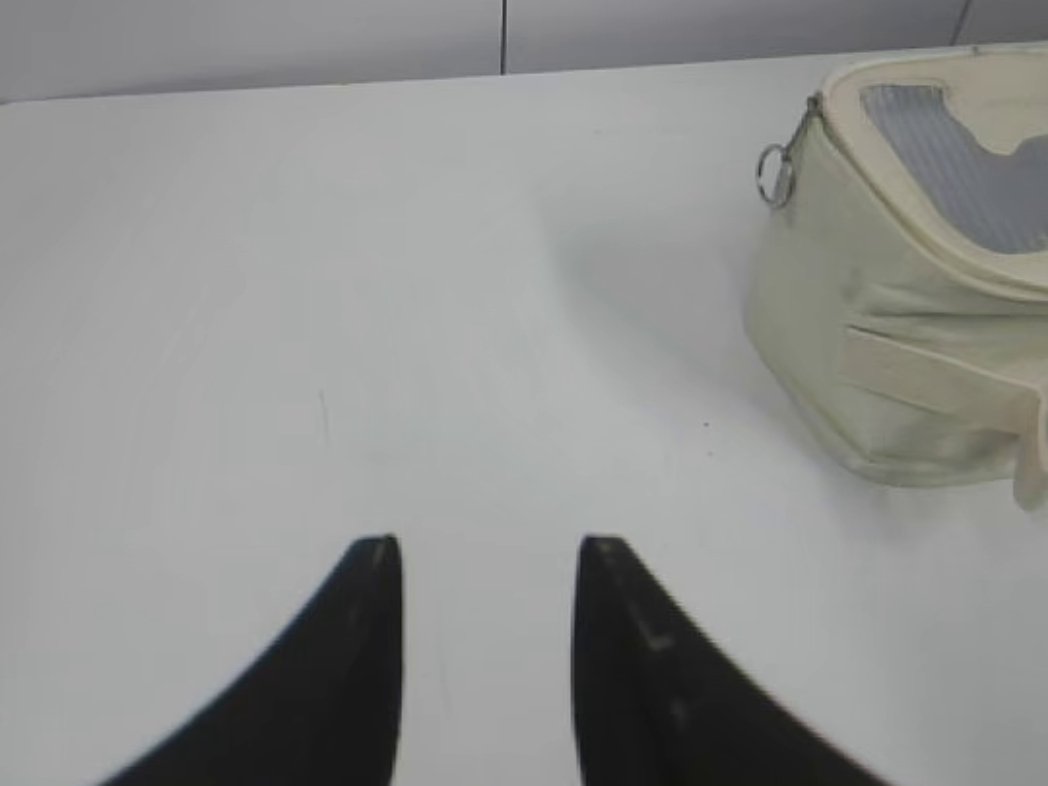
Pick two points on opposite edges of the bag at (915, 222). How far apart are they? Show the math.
True size ≈ 19.5 cm
Edges: (915, 55), (915, 486)
Apparent size = 486 − 55 = 431 px
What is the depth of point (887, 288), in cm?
38.4
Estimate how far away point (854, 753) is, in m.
0.367
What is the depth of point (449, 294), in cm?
55.8
